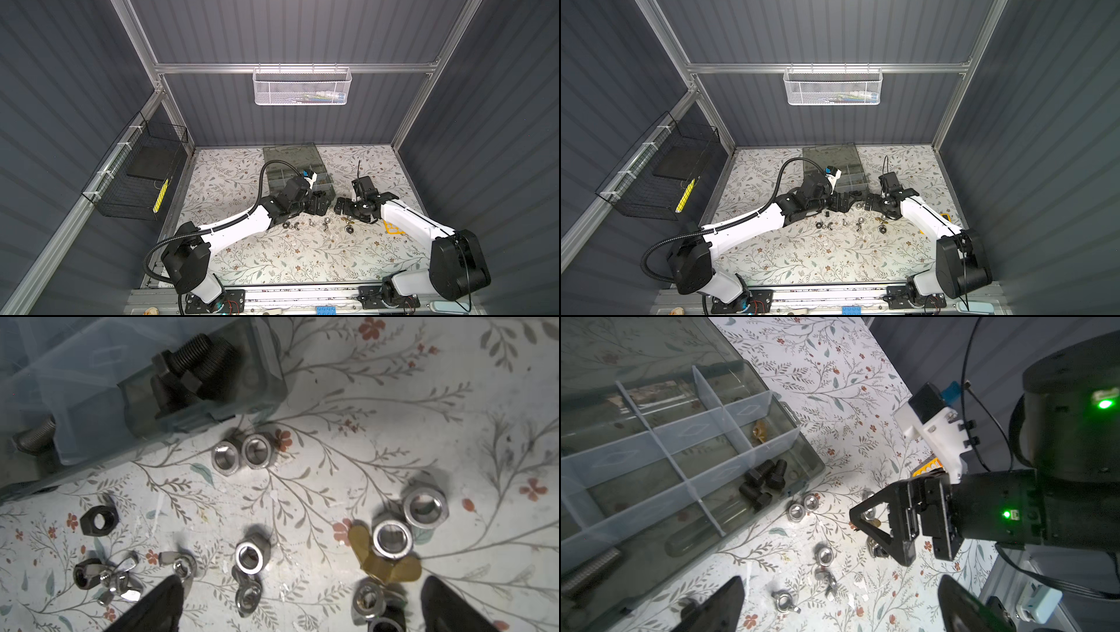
[request] The distance from the gripper fingertips to the brass wing nut seen at (383, 565) is what, in millimetres?
[reply] 78
